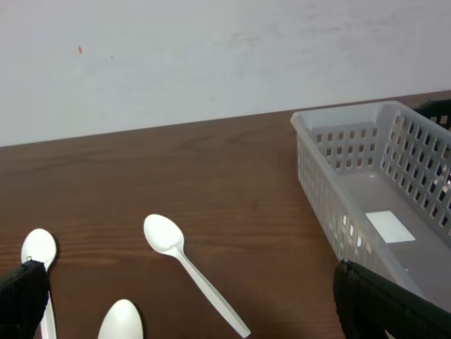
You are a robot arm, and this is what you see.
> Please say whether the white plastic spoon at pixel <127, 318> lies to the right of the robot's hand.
No.
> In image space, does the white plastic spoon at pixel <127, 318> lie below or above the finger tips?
Below.
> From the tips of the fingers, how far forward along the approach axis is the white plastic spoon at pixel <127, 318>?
10.6cm.
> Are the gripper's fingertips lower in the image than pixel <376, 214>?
Yes.
